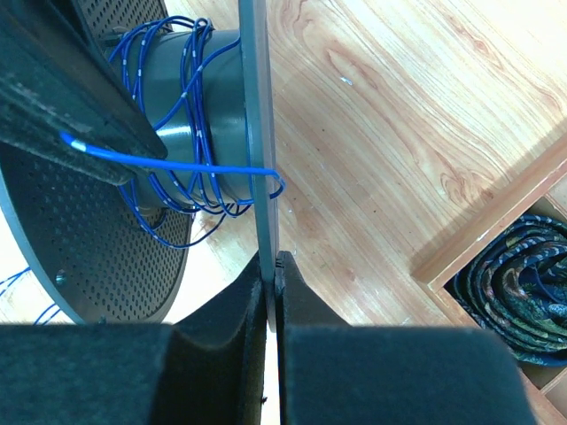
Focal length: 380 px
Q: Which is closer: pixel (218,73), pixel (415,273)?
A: Pixel (218,73).
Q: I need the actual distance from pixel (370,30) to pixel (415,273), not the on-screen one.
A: 18.2 centimeters.
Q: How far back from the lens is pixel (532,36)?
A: 27.1 centimeters.
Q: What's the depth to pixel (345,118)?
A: 28.2 centimeters.
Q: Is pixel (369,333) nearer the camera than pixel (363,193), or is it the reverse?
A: Pixel (369,333).
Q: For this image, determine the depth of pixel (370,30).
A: 28.2 centimeters.
